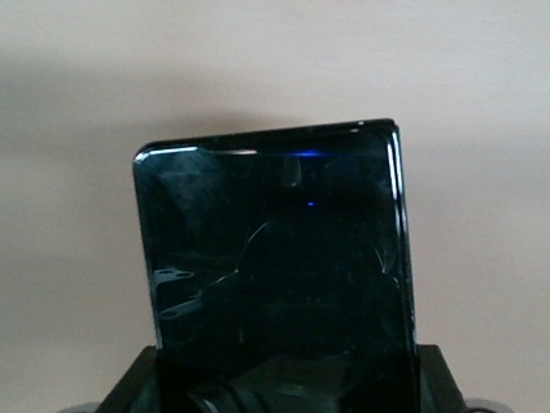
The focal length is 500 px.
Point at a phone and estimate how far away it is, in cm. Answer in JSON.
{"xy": [276, 237], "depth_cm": 13.2}
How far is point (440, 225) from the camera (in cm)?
22.3
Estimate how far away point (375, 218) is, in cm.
13.0
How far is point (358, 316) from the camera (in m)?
0.133
